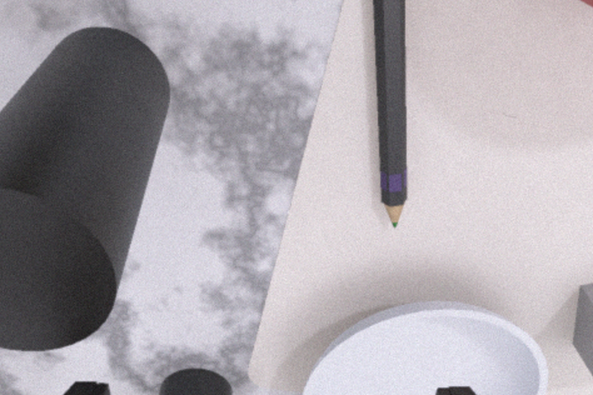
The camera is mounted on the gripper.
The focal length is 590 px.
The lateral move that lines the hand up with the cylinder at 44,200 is 1.4 inches to the left.
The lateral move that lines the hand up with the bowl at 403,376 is 2.0 inches to the right.
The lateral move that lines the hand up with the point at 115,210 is 1.1 inches to the left.
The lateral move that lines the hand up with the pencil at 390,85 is 1.3 inches to the right.
